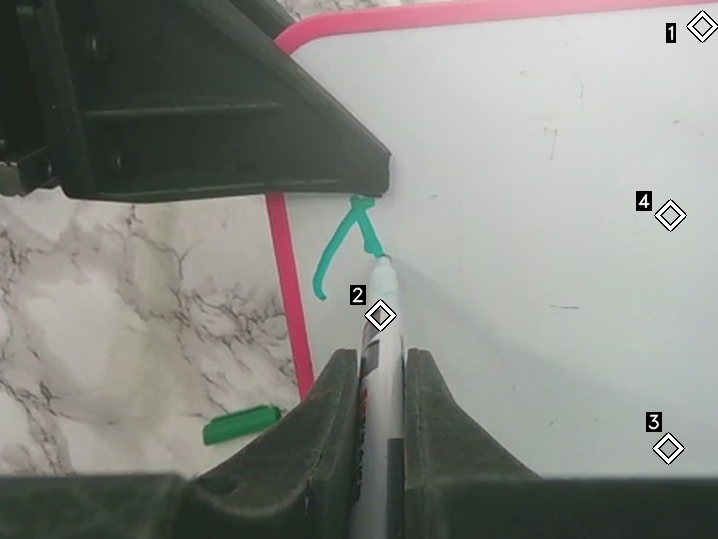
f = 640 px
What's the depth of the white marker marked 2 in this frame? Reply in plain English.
Its depth is about 0.154 m.
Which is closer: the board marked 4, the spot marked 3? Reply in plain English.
The board marked 4, it seems.
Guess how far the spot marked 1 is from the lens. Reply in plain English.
Maybe 0.154 m.
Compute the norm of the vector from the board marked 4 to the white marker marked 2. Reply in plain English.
Approximately 0.085 m.
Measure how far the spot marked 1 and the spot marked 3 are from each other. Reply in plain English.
Estimated: 0.131 m.
